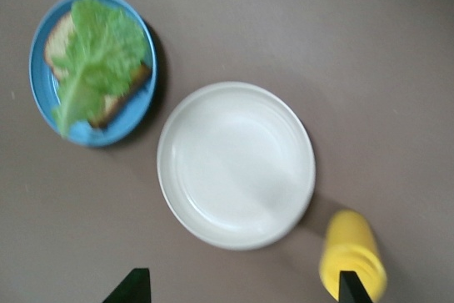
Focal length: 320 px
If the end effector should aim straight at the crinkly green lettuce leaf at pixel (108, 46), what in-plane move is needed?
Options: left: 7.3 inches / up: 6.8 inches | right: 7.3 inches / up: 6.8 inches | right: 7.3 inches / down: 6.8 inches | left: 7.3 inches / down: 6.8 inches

left: 7.3 inches / up: 6.8 inches

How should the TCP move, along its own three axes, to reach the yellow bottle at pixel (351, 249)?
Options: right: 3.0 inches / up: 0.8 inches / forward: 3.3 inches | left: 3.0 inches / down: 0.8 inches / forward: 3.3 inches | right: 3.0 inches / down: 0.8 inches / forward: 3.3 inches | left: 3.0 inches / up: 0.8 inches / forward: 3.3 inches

right: 3.0 inches / down: 0.8 inches / forward: 3.3 inches

